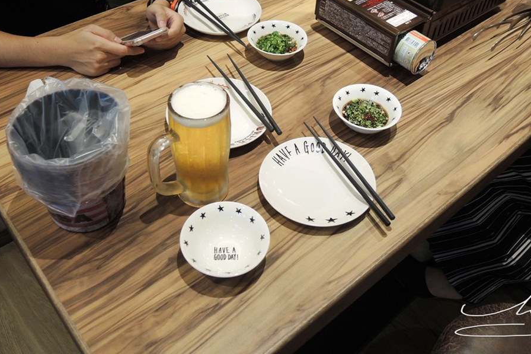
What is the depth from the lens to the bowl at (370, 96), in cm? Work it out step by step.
Opposite edges: (332, 108), (401, 108)
True size across the line of sight ≈ 11.4 cm
Apparent size = 401 − 332 = 69 px
Focal length ≈ 490 px
Depth = focal length × true size ÷ apparent size = 490 × 11.4 ÷ 69 = 81.0 cm
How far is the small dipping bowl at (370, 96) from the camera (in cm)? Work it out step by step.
Opposite edges: (333, 108), (402, 108)
True size across the line of sight ≈ 11.4 cm
Apparent size = 402 − 333 = 69 px
Depth = focal length × true size ÷ apparent size = 490 × 11.4 ÷ 69 = 81.0 cm
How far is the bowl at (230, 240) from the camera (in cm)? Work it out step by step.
Opposite edges: (179, 239), (270, 239)
True size across the line of sight ≈ 11.7 cm
Apparent size = 270 − 179 = 91 px
Depth = focal length × true size ÷ apparent size = 490 × 11.7 ÷ 91 = 63.0 cm
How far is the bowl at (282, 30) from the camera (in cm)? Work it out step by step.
Opposite edges: (247, 40), (307, 40)
True size across the line of sight ≈ 11.3 cm
Apparent size = 307 − 247 = 60 px
Depth = focal length × true size ÷ apparent size = 490 × 11.3 ÷ 60 = 92.3 cm
